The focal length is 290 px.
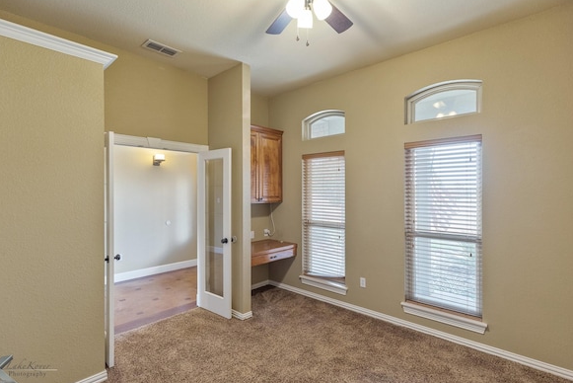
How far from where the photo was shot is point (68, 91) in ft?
7.62

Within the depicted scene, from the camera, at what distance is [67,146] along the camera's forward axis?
7.65 ft

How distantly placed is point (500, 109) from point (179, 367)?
3.78 m

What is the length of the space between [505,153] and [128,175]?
5848 millimetres

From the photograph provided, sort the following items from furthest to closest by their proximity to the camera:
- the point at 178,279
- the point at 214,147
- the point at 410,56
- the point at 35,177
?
1. the point at 178,279
2. the point at 214,147
3. the point at 410,56
4. the point at 35,177

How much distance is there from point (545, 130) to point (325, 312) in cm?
300

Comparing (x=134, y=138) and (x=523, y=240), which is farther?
(x=134, y=138)

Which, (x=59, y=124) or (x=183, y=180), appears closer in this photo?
(x=59, y=124)

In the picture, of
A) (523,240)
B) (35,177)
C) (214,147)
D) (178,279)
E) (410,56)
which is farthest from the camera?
(178,279)

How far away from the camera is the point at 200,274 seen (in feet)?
13.0

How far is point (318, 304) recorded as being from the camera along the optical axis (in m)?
4.02

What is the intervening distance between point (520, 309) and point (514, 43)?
241cm

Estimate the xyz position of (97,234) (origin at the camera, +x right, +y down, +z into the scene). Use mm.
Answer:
(-1607, 363, 2502)

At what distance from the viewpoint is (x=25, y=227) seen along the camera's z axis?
2159 millimetres

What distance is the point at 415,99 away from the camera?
3308 millimetres

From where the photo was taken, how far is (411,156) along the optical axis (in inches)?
130

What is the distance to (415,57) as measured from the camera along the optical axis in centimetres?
319

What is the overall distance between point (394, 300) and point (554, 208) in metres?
1.80

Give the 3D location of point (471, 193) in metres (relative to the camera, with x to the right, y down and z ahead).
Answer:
(1.87, 0.02, 2.89)

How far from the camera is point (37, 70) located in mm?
2191

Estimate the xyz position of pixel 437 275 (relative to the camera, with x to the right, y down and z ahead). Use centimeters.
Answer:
(164, 91, 314)

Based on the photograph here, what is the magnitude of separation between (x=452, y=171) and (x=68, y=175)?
3540 millimetres

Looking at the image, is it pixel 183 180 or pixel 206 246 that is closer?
pixel 206 246
